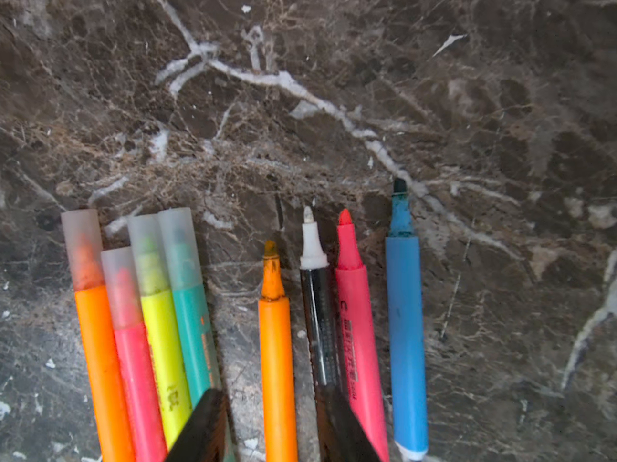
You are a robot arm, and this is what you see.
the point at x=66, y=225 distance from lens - 0.14m
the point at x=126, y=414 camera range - 0.15m
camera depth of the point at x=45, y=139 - 0.15m
